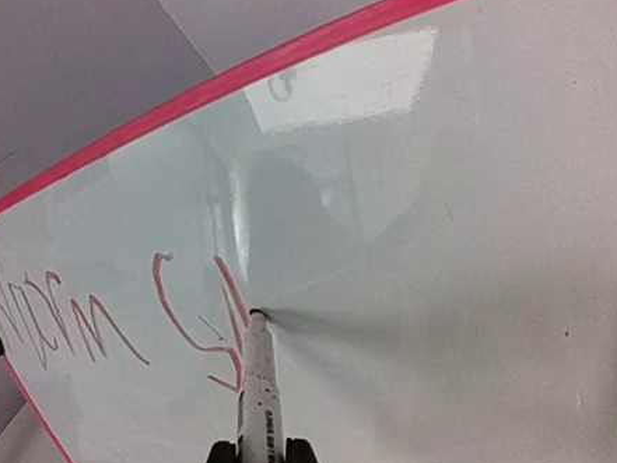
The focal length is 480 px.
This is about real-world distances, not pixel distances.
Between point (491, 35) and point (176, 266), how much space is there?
11.6cm

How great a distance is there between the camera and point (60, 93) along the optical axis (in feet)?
1.978

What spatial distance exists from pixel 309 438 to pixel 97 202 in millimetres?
113

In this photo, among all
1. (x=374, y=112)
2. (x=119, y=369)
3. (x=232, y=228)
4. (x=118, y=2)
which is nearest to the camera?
(x=374, y=112)

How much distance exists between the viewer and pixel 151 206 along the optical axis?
0.485ft

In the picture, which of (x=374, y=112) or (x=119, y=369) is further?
(x=119, y=369)

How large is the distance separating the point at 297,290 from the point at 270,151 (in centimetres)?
4.1

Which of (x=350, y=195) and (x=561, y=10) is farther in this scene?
(x=350, y=195)

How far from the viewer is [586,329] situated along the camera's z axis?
114mm

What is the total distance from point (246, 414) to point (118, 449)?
161 millimetres

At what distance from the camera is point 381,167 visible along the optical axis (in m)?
0.118

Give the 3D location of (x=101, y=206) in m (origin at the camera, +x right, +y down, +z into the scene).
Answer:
(-0.071, -0.008, 0.156)

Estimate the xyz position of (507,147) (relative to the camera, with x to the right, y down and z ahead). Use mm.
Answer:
(47, -19, 106)

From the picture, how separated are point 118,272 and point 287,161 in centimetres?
8.2

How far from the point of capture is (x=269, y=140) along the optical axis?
0.411ft

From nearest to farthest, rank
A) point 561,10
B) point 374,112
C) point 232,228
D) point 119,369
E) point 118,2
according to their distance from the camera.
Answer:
point 561,10 → point 374,112 → point 232,228 → point 119,369 → point 118,2

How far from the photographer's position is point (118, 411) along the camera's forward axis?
0.204 meters

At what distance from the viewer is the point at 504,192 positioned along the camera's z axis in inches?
4.31

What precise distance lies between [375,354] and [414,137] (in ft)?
0.212

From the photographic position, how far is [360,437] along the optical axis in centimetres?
15.4

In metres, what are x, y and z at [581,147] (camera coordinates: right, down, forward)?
(0.064, -0.019, 0.099)

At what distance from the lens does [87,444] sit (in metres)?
0.234
